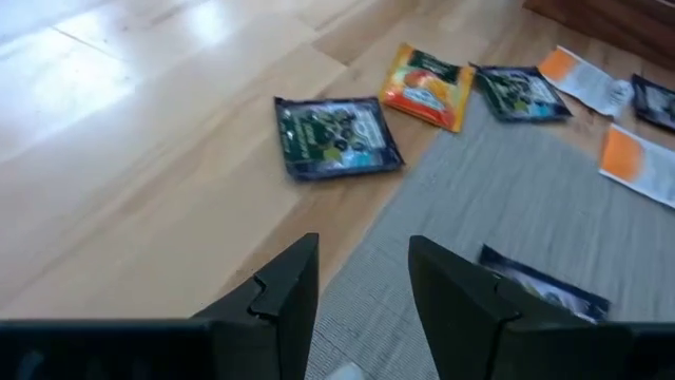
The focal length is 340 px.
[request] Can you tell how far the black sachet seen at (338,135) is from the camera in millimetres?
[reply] That's 220 millimetres.
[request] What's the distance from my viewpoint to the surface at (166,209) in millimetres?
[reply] Roughly 179 millimetres.
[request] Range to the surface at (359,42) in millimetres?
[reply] Looks like 289 millimetres.
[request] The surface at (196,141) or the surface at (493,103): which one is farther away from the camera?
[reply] The surface at (493,103) is further away.
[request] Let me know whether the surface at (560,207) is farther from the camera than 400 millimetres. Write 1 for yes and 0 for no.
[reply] 0
